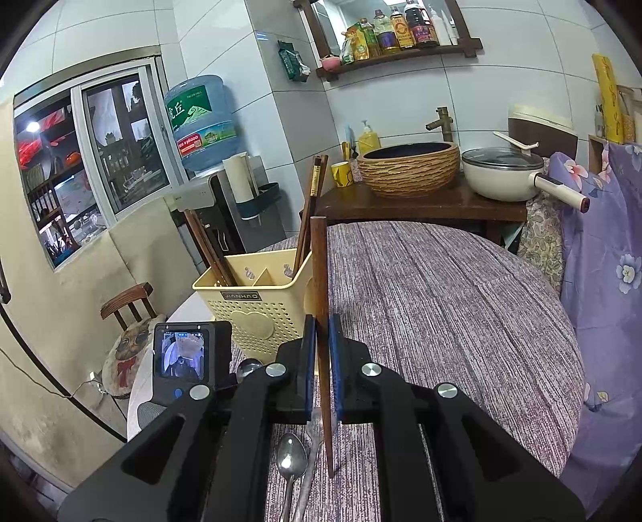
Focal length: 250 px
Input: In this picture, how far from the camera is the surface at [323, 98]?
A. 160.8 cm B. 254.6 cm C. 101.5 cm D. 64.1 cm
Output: C. 101.5 cm
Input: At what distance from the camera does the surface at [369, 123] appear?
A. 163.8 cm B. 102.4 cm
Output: B. 102.4 cm
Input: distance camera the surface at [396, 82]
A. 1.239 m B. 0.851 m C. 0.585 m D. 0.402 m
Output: B. 0.851 m
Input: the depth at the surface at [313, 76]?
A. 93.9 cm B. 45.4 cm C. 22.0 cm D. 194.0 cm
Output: A. 93.9 cm
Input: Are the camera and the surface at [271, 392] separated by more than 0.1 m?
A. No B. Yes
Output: A. No
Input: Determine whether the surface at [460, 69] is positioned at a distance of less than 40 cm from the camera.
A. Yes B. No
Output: B. No
